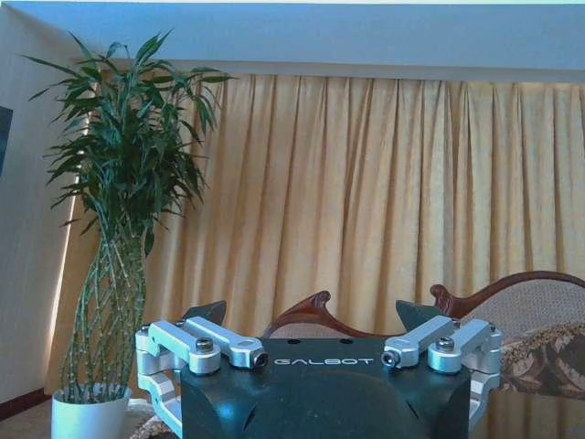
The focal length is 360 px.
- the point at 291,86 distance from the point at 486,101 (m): 1.34
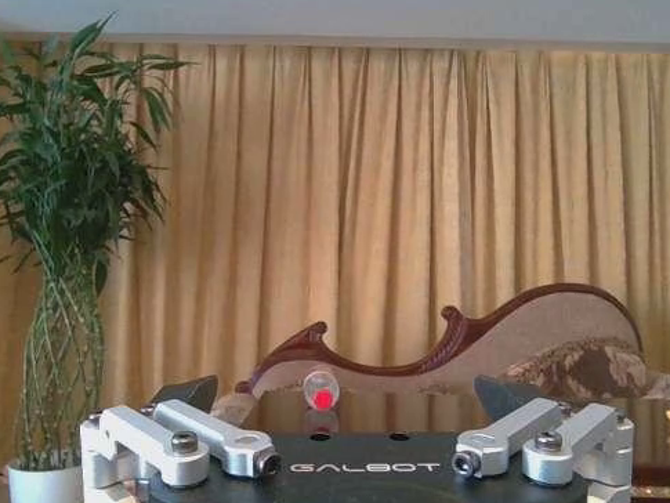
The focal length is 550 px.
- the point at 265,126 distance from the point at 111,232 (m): 1.14
